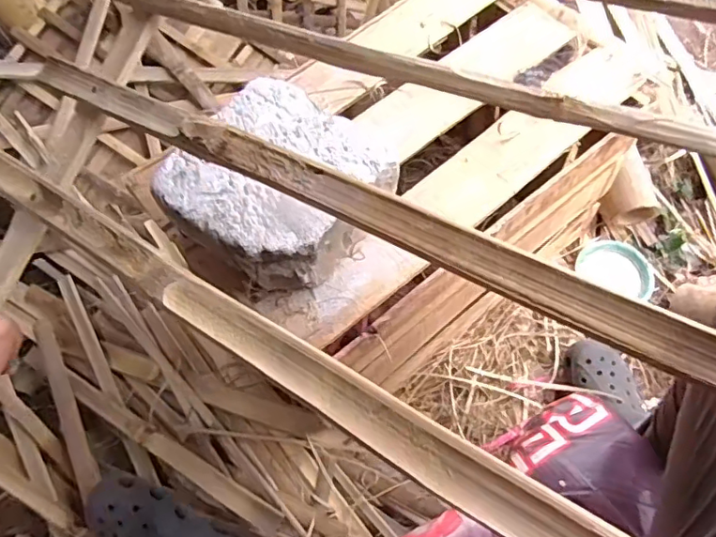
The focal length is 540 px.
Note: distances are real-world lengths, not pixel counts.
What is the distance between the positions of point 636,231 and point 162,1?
2.900ft

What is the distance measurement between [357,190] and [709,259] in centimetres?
88.2

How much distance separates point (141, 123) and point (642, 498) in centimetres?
59.7

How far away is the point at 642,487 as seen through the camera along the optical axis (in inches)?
22.16

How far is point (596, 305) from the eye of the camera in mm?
235

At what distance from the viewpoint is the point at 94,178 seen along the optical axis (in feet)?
3.360

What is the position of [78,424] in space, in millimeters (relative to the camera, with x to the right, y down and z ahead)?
(-427, 241, 848)

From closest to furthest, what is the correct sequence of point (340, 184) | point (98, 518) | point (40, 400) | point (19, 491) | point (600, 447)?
point (340, 184) < point (600, 447) < point (98, 518) < point (19, 491) < point (40, 400)

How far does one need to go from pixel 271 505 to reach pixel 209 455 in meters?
0.123

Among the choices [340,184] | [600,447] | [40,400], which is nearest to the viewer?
[340,184]

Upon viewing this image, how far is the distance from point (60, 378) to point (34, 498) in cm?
17.7

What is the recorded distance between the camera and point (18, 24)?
100.2cm

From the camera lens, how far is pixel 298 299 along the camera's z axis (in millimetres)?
605

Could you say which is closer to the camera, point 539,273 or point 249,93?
point 539,273

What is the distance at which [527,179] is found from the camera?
25.19 inches

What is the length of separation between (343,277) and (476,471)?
397mm

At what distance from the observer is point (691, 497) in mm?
421

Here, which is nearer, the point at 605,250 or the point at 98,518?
the point at 98,518

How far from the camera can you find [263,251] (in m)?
0.536

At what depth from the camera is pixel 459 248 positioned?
268 millimetres

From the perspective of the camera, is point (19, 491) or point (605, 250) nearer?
point (19, 491)

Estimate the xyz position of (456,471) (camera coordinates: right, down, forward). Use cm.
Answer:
(4.2, 8.7, 22.5)

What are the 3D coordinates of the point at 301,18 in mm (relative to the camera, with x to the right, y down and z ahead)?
(-120, -544, 1204)
